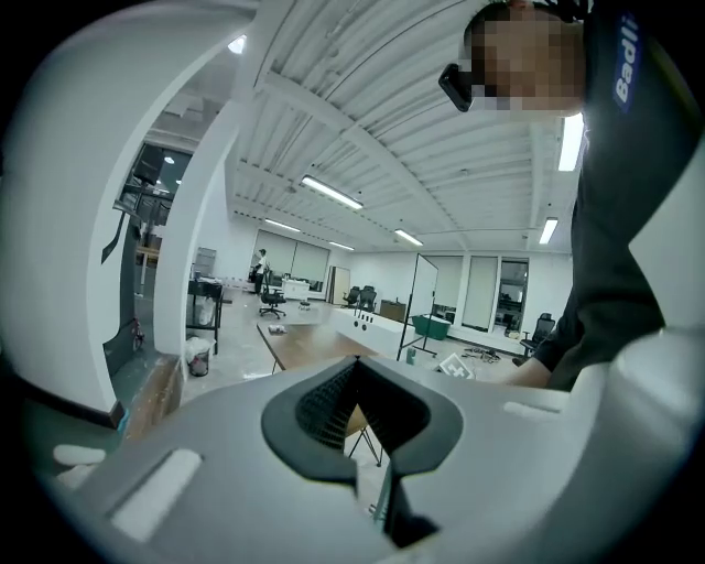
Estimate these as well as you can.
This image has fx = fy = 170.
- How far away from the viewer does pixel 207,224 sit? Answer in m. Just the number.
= 4.53
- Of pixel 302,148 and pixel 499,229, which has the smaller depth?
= pixel 302,148
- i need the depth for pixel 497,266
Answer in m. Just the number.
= 3.74
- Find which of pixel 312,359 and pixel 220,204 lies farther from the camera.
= pixel 220,204
